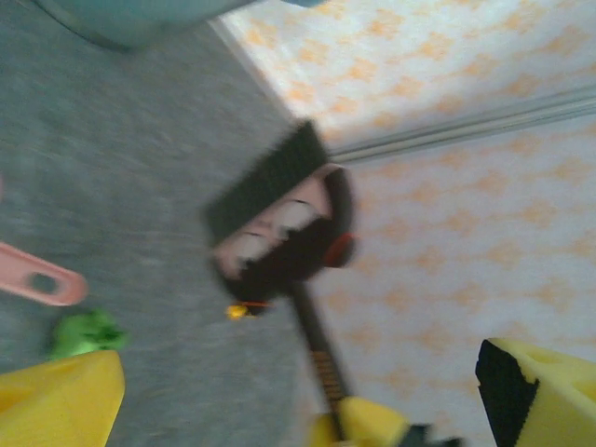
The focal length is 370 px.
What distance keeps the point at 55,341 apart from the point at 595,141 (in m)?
0.826

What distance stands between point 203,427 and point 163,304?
159 mm

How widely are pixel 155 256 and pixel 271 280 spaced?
0.570 ft

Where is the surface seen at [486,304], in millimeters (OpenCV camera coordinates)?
(325, 134, 612)

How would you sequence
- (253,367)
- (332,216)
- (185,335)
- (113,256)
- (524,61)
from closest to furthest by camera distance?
(332,216), (113,256), (185,335), (253,367), (524,61)

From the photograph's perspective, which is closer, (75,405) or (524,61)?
(75,405)

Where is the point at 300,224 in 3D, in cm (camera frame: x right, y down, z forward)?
(0.5, 0.0, 27.9)

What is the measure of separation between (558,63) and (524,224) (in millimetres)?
270

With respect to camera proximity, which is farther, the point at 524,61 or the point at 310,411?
the point at 310,411

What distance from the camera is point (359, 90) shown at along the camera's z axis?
2.286 feet

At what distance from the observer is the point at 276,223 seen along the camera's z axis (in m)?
0.293

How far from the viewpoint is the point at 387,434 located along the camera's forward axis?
214mm

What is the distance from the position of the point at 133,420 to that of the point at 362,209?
23.12 inches

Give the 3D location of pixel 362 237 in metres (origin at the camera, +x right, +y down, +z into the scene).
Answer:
(0.146, 0.027, 0.774)

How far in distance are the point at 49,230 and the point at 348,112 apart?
0.595 metres

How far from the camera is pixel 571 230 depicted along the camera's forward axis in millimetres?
593

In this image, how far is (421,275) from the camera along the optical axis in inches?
26.92

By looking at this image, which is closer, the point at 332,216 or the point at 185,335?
the point at 332,216

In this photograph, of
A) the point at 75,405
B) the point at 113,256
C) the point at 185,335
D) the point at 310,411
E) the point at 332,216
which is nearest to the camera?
the point at 75,405

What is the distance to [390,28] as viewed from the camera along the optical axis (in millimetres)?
570

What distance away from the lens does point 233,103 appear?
1.858ft

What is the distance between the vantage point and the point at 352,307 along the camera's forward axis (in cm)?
72.4

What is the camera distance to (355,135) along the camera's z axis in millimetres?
818
